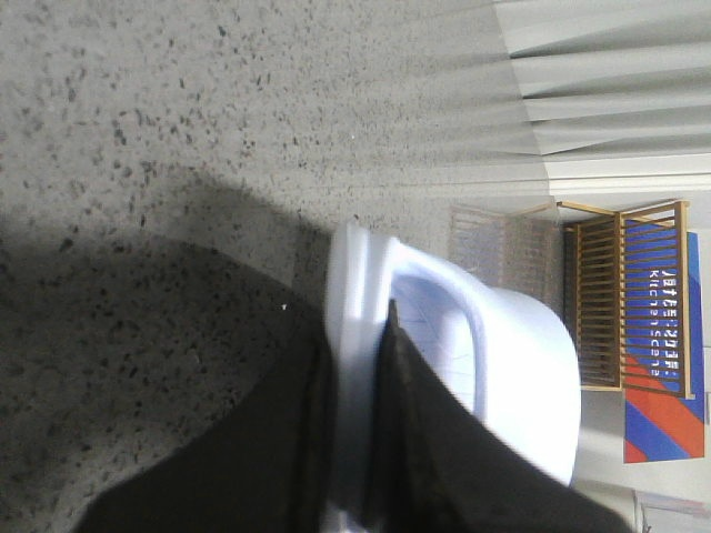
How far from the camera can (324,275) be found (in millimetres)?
220

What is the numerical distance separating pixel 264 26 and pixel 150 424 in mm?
128

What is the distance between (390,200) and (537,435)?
0.152 m

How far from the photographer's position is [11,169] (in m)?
0.104

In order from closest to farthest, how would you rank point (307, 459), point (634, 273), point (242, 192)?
point (307, 459) < point (242, 192) < point (634, 273)

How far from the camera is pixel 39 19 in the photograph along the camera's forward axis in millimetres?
110

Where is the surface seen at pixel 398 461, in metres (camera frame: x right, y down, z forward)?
(0.006, 0.033, 0.083)

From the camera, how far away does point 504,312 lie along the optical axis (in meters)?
0.172

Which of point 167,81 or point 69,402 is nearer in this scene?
point 69,402

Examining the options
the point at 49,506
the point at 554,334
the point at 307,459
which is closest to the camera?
the point at 307,459

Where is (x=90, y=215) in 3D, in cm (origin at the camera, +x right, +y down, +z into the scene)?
(-5.8, -0.6, 12.1)

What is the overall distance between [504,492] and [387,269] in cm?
6.8

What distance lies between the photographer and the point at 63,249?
0.114 m

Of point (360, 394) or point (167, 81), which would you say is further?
point (167, 81)

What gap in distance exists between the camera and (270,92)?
185 millimetres

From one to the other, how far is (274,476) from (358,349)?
54 mm

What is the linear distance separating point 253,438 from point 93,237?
71 millimetres

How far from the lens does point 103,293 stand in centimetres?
12.3

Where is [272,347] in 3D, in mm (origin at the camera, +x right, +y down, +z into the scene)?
(-29, 36, 186)

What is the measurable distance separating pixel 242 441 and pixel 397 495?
0.083 feet

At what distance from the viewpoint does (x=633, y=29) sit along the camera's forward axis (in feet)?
1.944

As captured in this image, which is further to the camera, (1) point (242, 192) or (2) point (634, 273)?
(2) point (634, 273)

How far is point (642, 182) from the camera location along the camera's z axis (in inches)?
43.34
